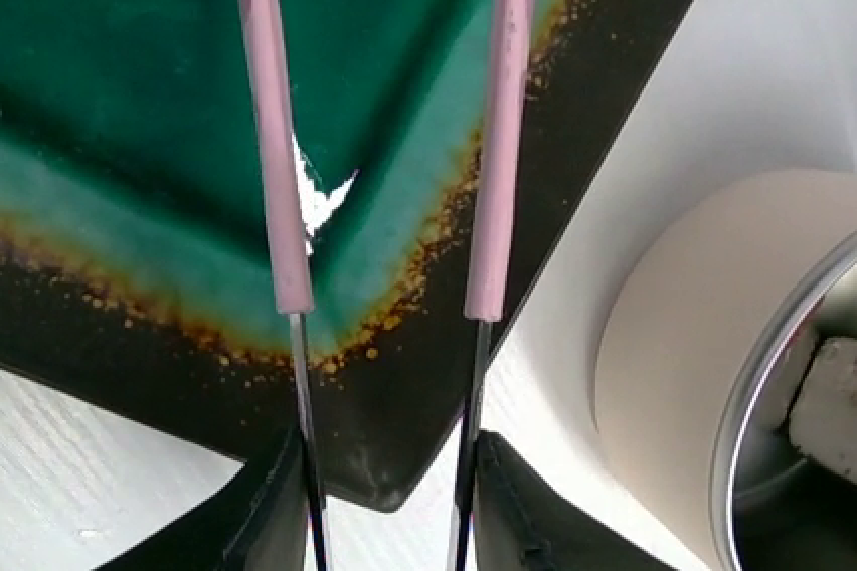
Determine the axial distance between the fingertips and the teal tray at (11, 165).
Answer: roughly 4.5cm
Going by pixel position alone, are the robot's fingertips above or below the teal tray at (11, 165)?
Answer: below
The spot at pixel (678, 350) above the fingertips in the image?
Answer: yes
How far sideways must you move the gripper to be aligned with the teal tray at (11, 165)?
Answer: 7.7cm left
